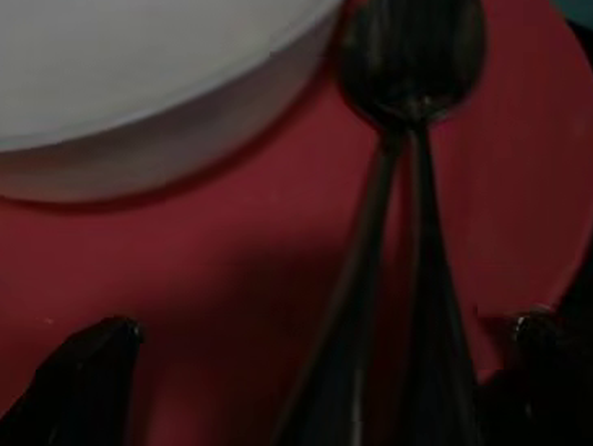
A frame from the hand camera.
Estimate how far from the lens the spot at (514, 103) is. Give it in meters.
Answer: Relative to the camera, the spot at (514, 103) sits at a depth of 0.175 meters.
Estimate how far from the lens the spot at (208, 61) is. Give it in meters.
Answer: Relative to the camera, the spot at (208, 61) sits at a depth of 0.200 meters.
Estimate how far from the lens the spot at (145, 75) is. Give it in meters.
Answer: Relative to the camera, the spot at (145, 75) sits at a depth of 0.206 meters.
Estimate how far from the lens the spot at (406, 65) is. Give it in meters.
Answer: Relative to the camera, the spot at (406, 65) sits at a depth of 0.181 meters.
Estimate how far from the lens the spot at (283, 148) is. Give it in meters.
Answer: Relative to the camera, the spot at (283, 148) sits at a depth of 0.181 meters.
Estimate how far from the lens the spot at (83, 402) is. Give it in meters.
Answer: Relative to the camera, the spot at (83, 402) sits at a depth of 0.082 meters.
